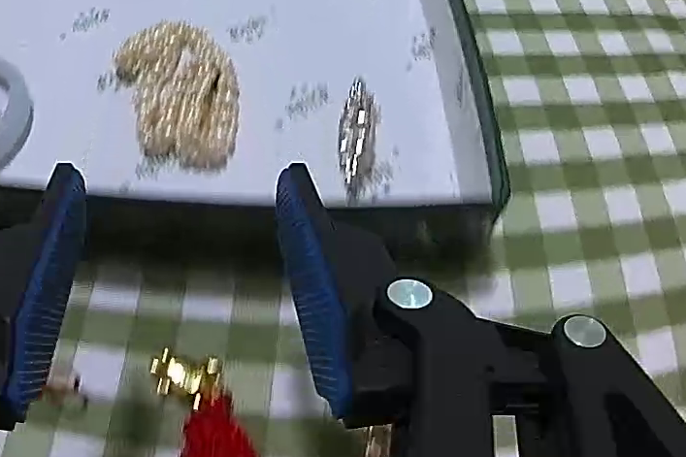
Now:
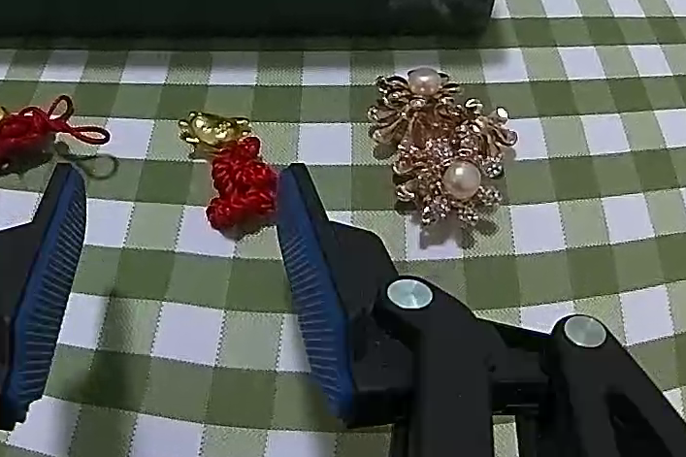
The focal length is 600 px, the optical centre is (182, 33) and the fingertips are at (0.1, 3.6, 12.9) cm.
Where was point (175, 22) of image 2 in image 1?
[147, 235]
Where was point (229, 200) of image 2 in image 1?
[200, 456]
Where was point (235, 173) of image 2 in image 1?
[206, 435]
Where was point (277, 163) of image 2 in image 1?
[248, 414]
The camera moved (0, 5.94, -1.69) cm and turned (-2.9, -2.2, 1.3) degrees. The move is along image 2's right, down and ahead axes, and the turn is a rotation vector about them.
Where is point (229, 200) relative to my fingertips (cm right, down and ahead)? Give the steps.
In image 1: (200, 456)
Lens distortion: too large to triangulate
Depth by eye: about 14.7 cm
Right of the camera = (x - centre x) * depth / focal length = (229 - 182) * 14.7 / 600 = 1.2 cm
Down from the camera = (y - centre y) * depth / focal length = (200 - 33) * 14.7 / 600 = 4.1 cm
Offset = (right, down, depth) - fingertips = (1.2, 4.1, 14.7) - (0.1, 3.6, 12.9) = (1.1, 0.5, 1.8) cm
Between the fingers? no
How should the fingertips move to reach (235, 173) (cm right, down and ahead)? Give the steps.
In image 1: (206, 435)
Lens distortion: too large to triangulate
Depth by eye: about 14.9 cm
Right of the camera = (x - centre x) * depth / focal length = (235 - 182) * 14.9 / 600 = 1.3 cm
Down from the camera = (y - centre y) * depth / focal length = (173 - 33) * 14.9 / 600 = 3.5 cm
Offset = (right, down, depth) - fingertips = (1.3, 3.5, 14.9) - (0.1, 3.6, 12.9) = (1.2, -0.1, 2.0) cm
Between the fingers? no
